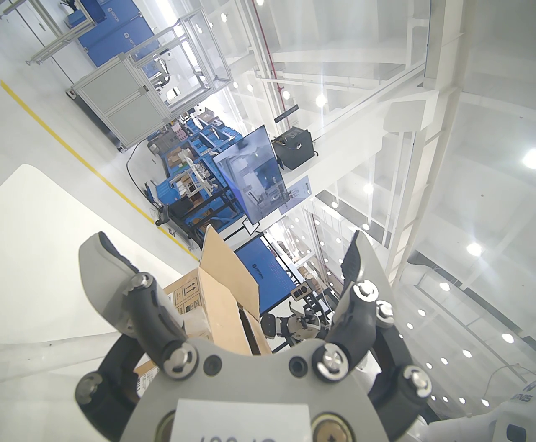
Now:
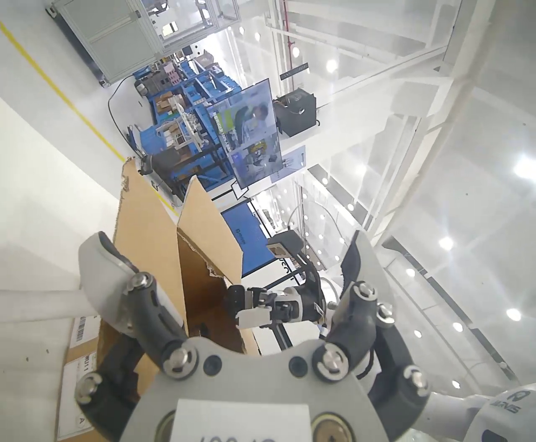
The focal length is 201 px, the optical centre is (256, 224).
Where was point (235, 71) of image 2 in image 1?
[235, 120]
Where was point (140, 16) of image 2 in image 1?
[147, 89]
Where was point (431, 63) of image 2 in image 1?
[414, 81]
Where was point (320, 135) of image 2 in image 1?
[320, 164]
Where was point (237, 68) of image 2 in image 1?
[236, 117]
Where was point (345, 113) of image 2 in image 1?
[341, 140]
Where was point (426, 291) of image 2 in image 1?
[466, 304]
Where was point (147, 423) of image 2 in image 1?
on the gripper
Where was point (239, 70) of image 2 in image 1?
[238, 119]
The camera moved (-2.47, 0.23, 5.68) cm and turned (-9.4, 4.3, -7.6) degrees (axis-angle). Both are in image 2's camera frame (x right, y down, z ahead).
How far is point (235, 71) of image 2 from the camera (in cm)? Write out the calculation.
Same point in image 1: (235, 120)
Lens distortion: small
Corrected for the turn = (235, 120) rotated by (9.4, -4.3, 7.6) degrees = (234, 69)
Shift in y = 69 - 71 = -2 px, too small to triangulate
Estimated depth ~ 610.8 cm
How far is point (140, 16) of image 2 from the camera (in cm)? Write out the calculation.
Same point in image 1: (147, 89)
Lens distortion: too large to triangulate
Estimated depth ~ 195.1 cm
